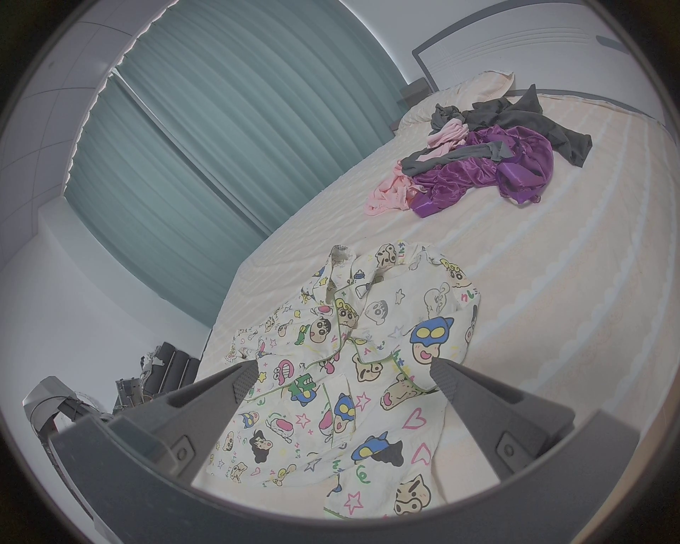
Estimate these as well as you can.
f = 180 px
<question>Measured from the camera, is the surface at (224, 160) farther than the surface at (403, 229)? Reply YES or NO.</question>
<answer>YES.</answer>
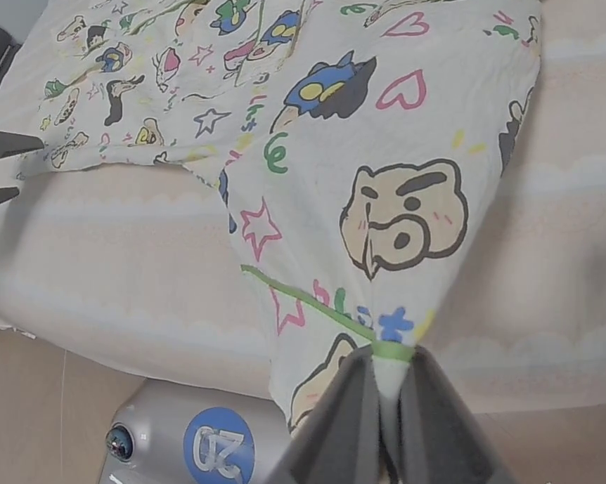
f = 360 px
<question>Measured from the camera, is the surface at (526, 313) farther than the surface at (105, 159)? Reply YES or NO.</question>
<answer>NO.</answer>
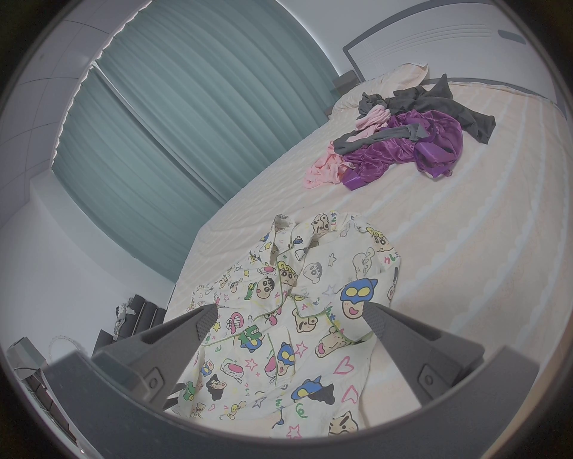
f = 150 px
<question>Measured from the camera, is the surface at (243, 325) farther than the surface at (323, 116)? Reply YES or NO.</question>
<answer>NO.</answer>
